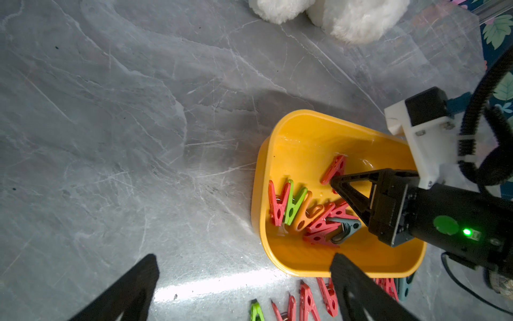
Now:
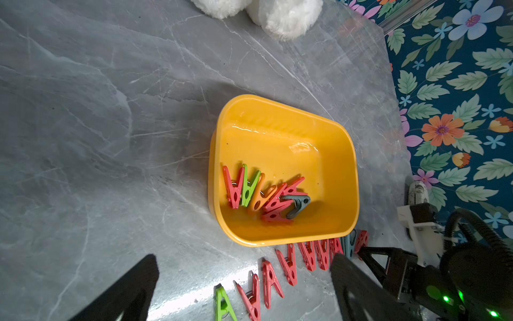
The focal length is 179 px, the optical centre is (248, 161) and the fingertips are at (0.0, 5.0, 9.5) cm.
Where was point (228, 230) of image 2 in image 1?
[268, 248]
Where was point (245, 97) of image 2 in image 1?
[301, 112]
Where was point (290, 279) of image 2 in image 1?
[330, 309]
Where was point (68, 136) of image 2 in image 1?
[135, 143]
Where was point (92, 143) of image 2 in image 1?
[153, 151]
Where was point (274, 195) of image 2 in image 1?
[319, 216]
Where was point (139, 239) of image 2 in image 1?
[186, 244]
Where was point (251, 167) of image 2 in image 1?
[297, 183]
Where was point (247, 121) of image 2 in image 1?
[298, 135]
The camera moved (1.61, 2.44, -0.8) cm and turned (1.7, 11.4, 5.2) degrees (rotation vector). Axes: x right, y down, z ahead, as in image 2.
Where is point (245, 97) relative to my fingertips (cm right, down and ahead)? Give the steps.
Same point in image 1: (301, 112)
Lens distortion: small
Without the rotation = (301, 112) rotated by (-1.7, -11.4, -5.2) degrees = (260, 116)
Disparity in y = 116 - 97 = 19 px
Pixels from centre = 116 - 161 = -45 px
Depth = (focal length · move down - pixels from centre · move ahead) / disparity = (179 · 2.44 - (-45) · (-0.8)) / 19 = (436.76 - 36) / 19 = 400.76 / 19 = 21.1 cm
Right of the camera ≈ -0.4 cm
Down from the camera ≈ -7.0 cm
From the fingertips = (right, down, depth) - fingertips = (-0.4, -7.0, 21.1) - (0.0, 5.0, 9.5) = (-0.4, -12.0, 11.6) cm
Would the fingertips close on that exact spot? no
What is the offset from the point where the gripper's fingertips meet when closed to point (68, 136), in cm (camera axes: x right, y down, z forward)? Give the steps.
Same point in image 1: (135, 143)
Lens distortion: small
Without the rotation = (135, 143) rotated by (-1.7, -11.4, -5.2) degrees = (76, 160)
Disparity in y = 160 - 136 = 24 px
Pixels from centre = 160 - 161 = -1 px
Depth = (focal length · move down - pixels from centre · move ahead) / disparity = (179 · 2.44 - (-1) · (-0.8)) / 24 = (436.76 - 0.8) / 24 = 435.96 / 24 = 18.2 cm
Right of the camera = (x - centre x) · depth / focal length = (68 - 248) · 18.2 / 179 = -18.3 cm
Down from the camera = (y - centre y) · depth / focal length = (136 - 161) · 18.2 / 179 = -2.5 cm
From the fingertips = (right, down, depth) - fingertips = (-18.3, -2.5, 18.2) - (0.0, 5.0, 9.5) = (-18.3, -7.5, 8.7) cm
Would the fingertips close on that exact spot? no
